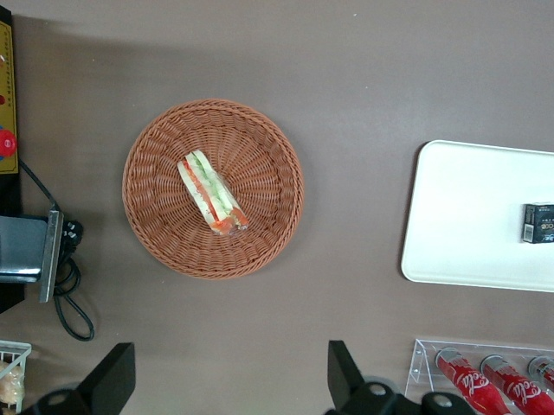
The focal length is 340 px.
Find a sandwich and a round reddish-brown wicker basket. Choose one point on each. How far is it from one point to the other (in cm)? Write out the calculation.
Sandwich: pixel (212, 194), depth: about 49.7 cm
Round reddish-brown wicker basket: pixel (269, 139), depth: about 54.7 cm
Difference in the image plane: about 12.4 cm
Depth difference = 54.7 - 49.7 = 5.0 cm
Distance = sqrt(difference in the image plane^2 + depth difference^2) = sqrt(12.4^2 + 5.0^2) = 13.4 cm
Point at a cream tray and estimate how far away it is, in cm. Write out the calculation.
Location: (467, 217)
Edge pixels: (476, 286), (487, 146)
Span in the image = sqrt((487 - 476)^2 + (286 - 146)^2) = 140 px
Actual span: about 26.7 cm
Depth = focal length * actual span / span in the image = 340 * 26.7 / 140 = 64.8 cm
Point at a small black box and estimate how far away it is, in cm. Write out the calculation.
Location: (538, 223)
Edge pixels: (537, 204), (537, 243)
Span in the image = 243 - 204 = 39 px
Actual span: about 7.2 cm
Depth = focal length * actual span / span in the image = 340 * 7.2 / 39 = 62.8 cm
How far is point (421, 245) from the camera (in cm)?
63.0
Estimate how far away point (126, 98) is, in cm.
56.6
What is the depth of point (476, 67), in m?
0.583
